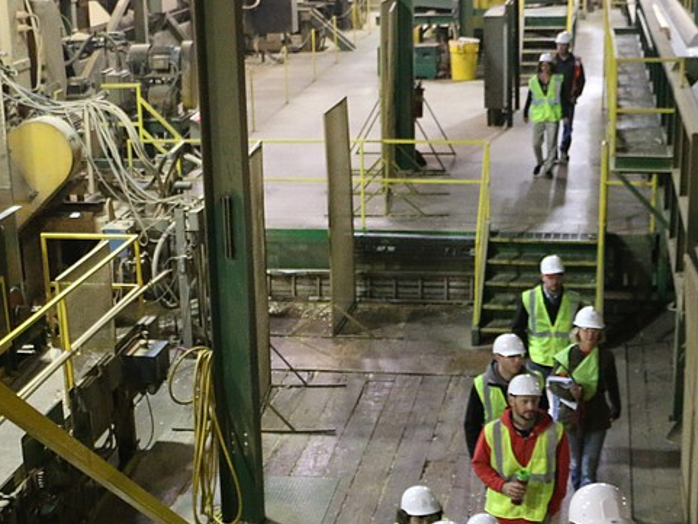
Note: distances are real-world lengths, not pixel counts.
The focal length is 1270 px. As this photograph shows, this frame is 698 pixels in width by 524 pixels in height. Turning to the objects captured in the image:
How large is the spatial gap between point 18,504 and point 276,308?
640 cm

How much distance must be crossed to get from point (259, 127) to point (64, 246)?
7.10 m

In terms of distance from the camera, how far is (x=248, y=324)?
8689 mm

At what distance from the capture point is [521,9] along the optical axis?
847 inches

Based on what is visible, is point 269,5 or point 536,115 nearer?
point 536,115

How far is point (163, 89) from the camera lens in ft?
66.2

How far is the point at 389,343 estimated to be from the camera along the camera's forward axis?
513 inches

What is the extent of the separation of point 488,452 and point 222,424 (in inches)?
91.5

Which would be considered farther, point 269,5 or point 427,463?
point 269,5

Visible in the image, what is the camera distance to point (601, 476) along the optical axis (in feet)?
32.3

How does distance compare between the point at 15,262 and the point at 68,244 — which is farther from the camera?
the point at 68,244

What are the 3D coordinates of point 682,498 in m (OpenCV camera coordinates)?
(2.42, 1.73, 9.42)

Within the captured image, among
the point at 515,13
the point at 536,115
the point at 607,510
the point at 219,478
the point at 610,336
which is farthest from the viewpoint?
the point at 515,13

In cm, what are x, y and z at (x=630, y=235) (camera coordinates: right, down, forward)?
(293, -26, 1361)

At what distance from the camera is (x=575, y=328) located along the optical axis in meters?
8.26

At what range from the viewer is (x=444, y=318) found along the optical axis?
13789 millimetres

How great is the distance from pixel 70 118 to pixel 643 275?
6225mm

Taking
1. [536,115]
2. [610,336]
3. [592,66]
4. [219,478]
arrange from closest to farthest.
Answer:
1. [219,478]
2. [610,336]
3. [536,115]
4. [592,66]

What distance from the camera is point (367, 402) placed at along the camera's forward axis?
11.5 meters

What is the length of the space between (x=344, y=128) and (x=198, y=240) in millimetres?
1944

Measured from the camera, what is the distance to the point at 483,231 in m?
13.2

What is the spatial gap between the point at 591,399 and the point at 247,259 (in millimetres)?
2453

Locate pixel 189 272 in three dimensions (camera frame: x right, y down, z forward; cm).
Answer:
(-156, 10, 1233)
